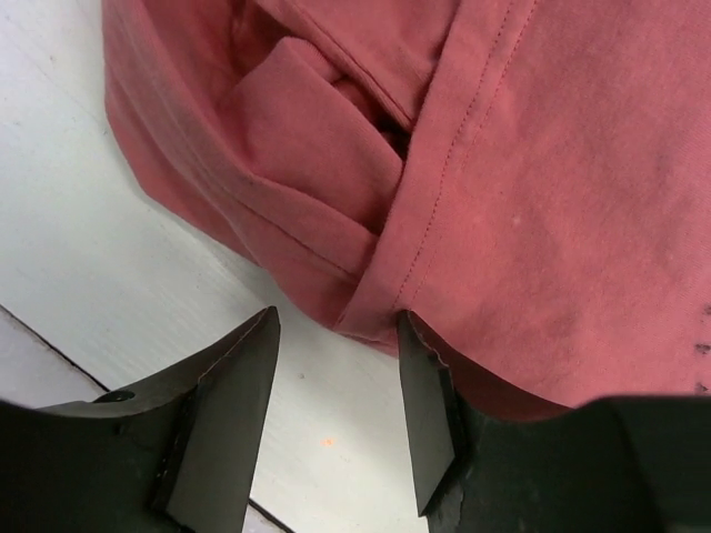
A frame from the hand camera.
Give me the range from the camera to the spot at pixel [664, 191]. Answer in inches. Number only. 4.9
Estimate the distance from the camera to the spot at pixel [111, 345]. Answer in inches. Number only. 7.6
Can you tell me which is farther away, the spot at pixel [646, 64] or the spot at pixel [394, 490]? spot at pixel [394, 490]
